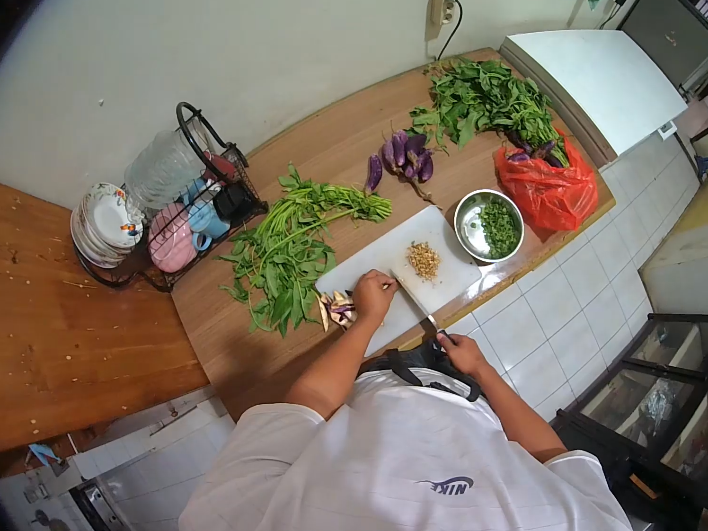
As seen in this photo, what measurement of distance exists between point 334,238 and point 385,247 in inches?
5.27

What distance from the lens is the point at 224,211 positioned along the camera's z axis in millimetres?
684

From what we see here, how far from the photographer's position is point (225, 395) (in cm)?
74.2

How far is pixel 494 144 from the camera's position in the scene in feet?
2.370

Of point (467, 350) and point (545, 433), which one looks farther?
point (467, 350)

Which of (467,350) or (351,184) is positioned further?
(351,184)

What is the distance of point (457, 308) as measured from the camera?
0.695 m

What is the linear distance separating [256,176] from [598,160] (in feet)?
3.575

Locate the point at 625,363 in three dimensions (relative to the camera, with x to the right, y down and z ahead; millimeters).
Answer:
(1610, 573, 1089)

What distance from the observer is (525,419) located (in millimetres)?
380

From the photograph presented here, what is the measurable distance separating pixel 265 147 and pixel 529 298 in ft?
4.612

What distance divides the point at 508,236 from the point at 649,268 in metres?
1.663

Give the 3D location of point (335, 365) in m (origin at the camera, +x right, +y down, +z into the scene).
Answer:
(-0.033, 0.164, 0.461)

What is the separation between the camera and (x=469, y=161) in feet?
2.373

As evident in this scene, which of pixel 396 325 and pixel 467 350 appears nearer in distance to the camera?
pixel 467 350

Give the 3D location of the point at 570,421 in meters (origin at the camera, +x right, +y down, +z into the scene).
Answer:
(1.147, 0.840, 1.073)

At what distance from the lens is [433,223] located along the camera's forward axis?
0.717 metres

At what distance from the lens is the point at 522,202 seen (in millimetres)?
665

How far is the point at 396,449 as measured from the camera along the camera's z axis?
26.4cm

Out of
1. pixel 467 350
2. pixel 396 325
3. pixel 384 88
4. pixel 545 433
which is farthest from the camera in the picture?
pixel 384 88

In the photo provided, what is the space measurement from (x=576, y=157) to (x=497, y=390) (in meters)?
0.658

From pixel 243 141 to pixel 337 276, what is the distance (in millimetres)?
516

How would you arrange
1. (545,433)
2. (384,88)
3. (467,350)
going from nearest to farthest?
(545,433)
(467,350)
(384,88)
